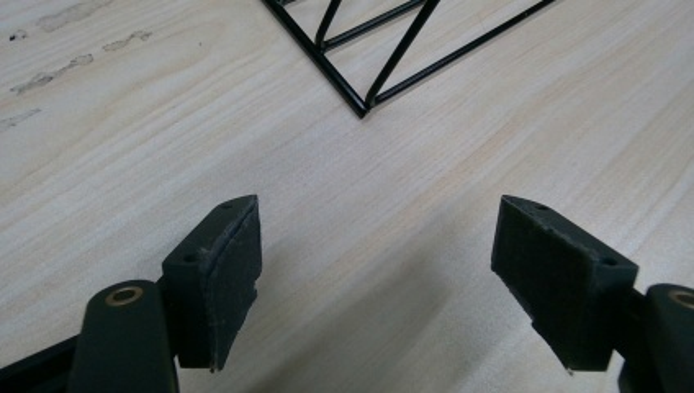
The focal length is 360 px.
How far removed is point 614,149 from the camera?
149 millimetres

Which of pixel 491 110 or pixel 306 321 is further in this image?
pixel 491 110

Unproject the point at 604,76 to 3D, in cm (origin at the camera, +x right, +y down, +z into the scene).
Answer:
(11.9, -5.6, 16.3)

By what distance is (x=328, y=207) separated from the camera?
128 mm

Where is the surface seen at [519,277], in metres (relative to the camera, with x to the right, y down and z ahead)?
(0.043, 0.020, 0.088)

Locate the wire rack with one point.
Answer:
(393, 49)

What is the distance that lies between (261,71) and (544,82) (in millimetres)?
124

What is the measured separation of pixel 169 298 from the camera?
0.064m

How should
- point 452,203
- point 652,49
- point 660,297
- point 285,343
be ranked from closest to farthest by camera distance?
point 660,297
point 285,343
point 452,203
point 652,49

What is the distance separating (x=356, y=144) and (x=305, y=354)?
76 millimetres

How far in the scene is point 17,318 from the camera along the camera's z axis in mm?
106

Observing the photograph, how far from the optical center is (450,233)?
12.9cm

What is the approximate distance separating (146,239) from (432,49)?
13.8 cm

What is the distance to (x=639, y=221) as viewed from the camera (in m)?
0.138

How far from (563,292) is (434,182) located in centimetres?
6.9

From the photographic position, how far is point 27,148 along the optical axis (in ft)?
0.406

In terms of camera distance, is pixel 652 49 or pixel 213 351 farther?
pixel 652 49

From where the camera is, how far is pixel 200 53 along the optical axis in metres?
0.144
